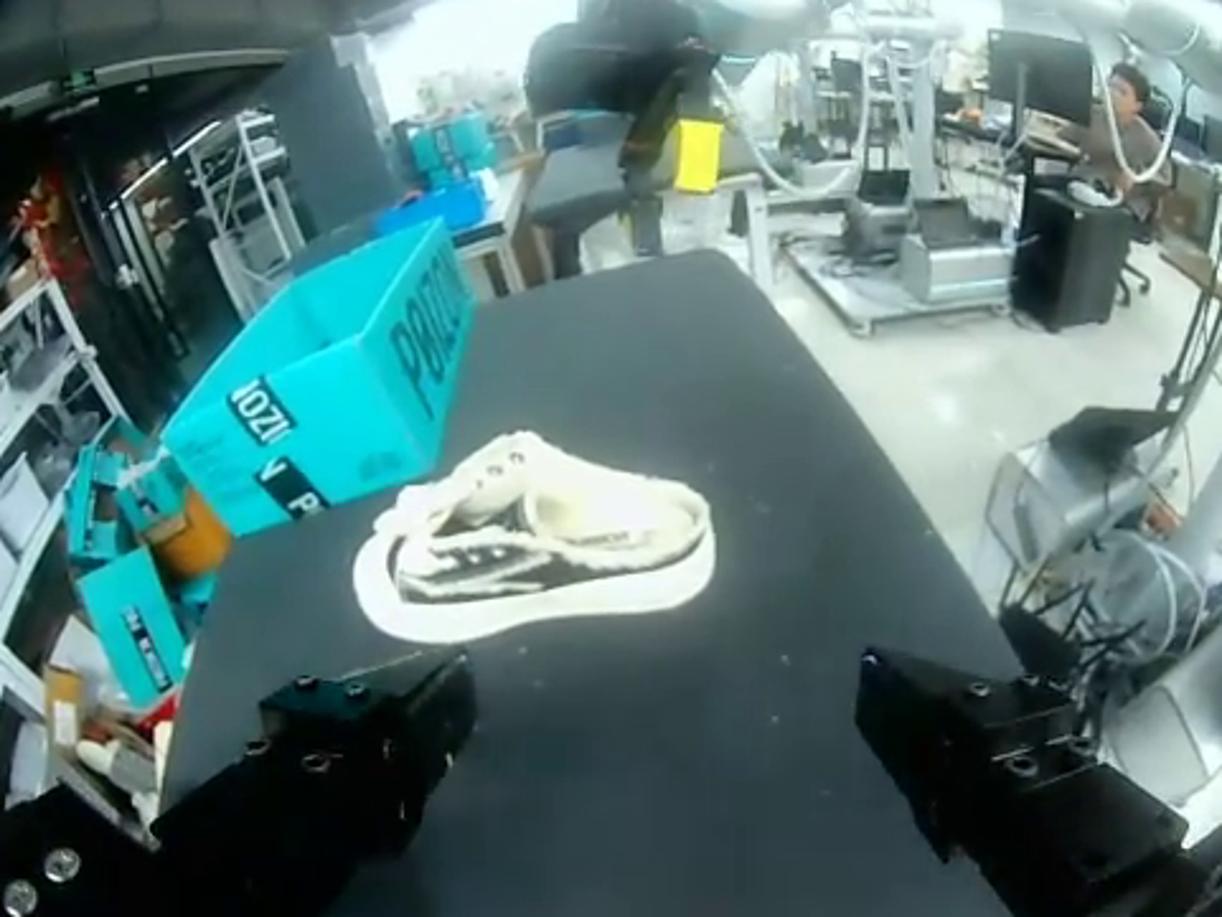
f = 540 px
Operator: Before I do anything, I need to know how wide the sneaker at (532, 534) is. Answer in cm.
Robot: 12.1
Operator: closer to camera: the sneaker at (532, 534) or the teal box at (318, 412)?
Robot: sneaker
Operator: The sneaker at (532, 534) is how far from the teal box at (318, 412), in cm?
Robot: 26.7
